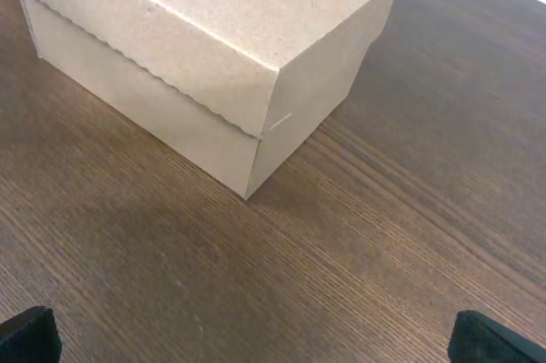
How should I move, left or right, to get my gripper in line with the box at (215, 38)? left
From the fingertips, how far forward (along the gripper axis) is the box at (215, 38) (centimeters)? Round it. 12 cm
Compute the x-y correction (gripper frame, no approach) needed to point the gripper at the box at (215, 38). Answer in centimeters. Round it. left by 2 cm, up by 5 cm
